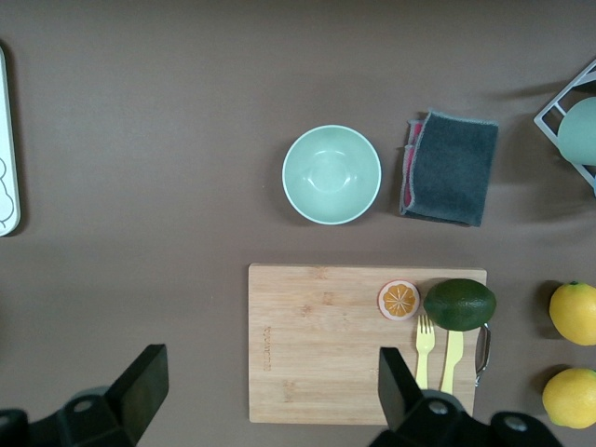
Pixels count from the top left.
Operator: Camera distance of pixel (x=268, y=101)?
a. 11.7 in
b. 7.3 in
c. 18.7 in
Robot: c.
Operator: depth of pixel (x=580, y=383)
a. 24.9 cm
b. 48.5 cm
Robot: b.
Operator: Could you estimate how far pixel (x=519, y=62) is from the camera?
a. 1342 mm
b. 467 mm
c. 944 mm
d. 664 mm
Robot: b.
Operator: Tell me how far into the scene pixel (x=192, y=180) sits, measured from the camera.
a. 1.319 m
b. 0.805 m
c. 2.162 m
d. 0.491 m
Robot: d.
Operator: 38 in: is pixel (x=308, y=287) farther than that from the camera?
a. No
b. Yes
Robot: a.
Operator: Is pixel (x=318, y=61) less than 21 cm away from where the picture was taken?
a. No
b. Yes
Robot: a.
